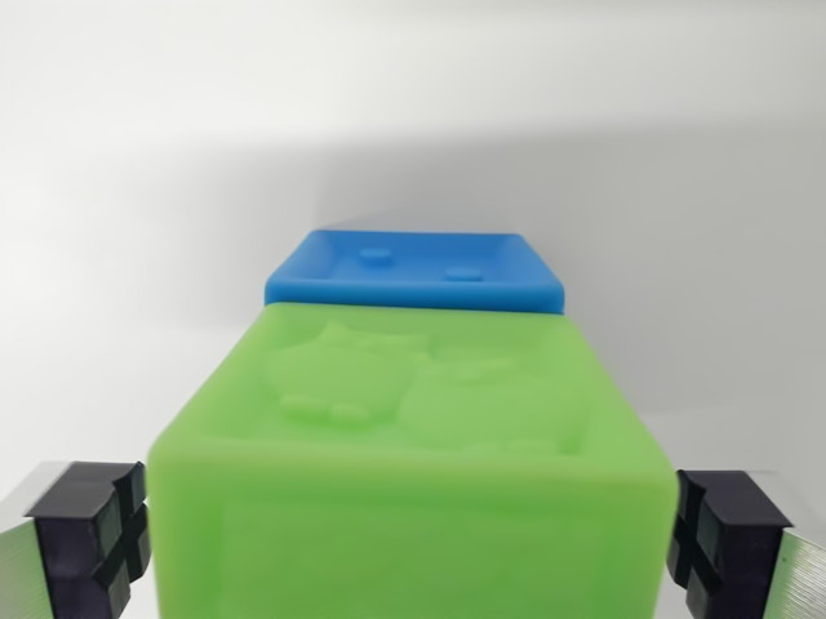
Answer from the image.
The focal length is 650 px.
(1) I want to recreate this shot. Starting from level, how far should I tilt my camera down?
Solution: 73°
